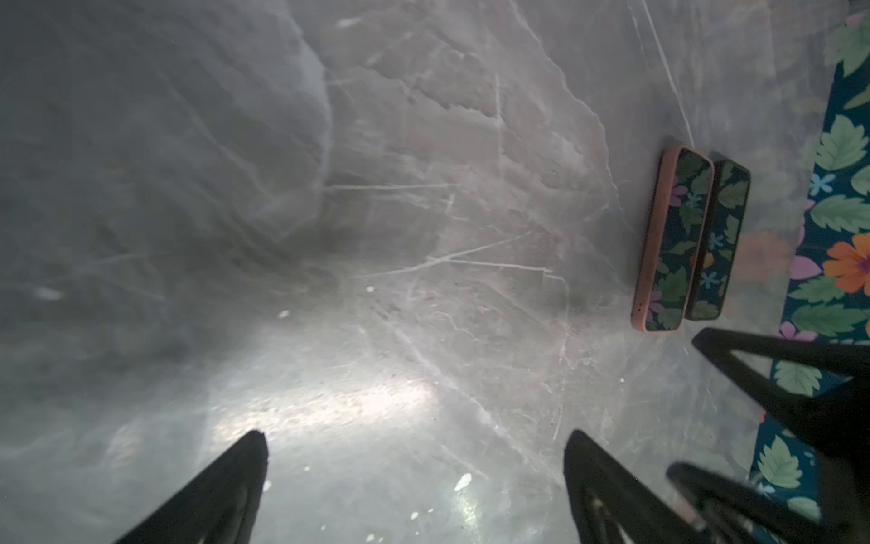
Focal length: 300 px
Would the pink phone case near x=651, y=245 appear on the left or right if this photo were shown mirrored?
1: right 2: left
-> 2
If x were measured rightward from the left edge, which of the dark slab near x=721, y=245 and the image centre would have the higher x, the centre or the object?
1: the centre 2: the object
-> 2
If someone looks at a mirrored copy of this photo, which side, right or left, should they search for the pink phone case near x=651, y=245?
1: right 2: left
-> 2
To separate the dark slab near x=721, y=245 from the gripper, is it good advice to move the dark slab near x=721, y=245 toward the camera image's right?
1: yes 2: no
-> 1
